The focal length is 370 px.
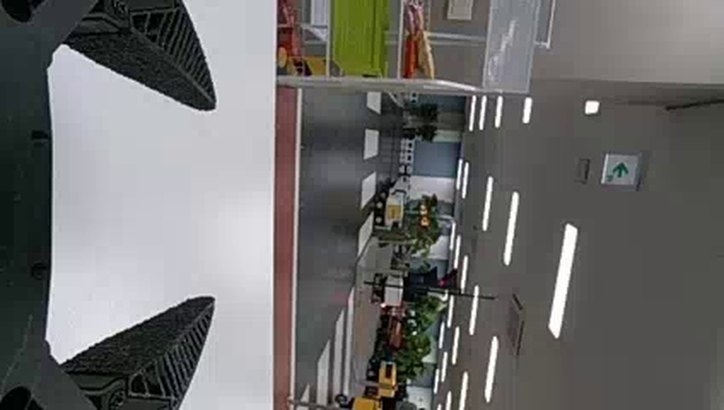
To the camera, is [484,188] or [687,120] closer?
[687,120]

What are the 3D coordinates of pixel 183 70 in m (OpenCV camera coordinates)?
(-0.073, -0.054, 0.150)

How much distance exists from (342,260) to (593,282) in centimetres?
302.9

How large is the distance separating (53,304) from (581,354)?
4.209 metres

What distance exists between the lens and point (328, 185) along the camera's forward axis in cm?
426.7

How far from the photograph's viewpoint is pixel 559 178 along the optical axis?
4416mm

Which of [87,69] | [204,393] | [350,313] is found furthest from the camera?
[350,313]

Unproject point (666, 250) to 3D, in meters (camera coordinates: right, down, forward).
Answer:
(2.054, 0.317, 2.468)

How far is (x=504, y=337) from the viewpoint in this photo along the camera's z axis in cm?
592.4

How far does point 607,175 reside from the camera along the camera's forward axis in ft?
9.173

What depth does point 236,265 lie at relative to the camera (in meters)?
0.482

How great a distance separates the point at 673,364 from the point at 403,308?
263.42 inches

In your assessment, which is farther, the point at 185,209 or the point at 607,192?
the point at 607,192

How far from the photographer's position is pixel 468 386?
7.374m

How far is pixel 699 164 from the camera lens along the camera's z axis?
7.355ft

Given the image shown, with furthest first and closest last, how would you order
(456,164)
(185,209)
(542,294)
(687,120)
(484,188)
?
(456,164)
(484,188)
(542,294)
(687,120)
(185,209)

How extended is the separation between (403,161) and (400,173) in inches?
13.96

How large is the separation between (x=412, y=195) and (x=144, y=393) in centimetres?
1056.3

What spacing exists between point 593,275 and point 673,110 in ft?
5.242

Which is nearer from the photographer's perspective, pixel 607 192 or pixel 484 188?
pixel 607 192

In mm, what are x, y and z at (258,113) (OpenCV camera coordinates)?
(-142, -123, 506)

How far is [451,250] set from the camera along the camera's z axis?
9.805 metres

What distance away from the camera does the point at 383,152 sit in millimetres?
8600
